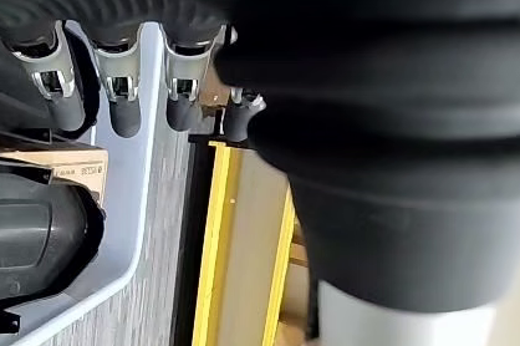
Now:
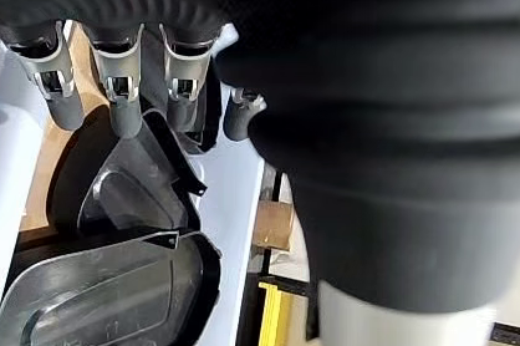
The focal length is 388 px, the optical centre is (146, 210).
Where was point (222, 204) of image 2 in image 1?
hidden
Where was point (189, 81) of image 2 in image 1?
on the gripper
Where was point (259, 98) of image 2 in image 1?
on the gripper
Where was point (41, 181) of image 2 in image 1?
out of view
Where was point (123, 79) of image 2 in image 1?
on the gripper
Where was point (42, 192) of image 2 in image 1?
out of view
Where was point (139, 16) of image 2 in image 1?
on the gripper
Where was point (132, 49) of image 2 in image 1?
on the gripper
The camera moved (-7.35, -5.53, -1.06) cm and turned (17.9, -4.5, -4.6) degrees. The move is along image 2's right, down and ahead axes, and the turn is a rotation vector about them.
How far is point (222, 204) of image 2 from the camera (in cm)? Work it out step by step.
Match in image 1: hidden, so can't triangulate
Depth ≈ 51.1 cm
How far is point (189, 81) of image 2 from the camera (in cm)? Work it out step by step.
Match in image 1: it moves with the camera, so can't triangulate
Depth ≈ 15.0 cm
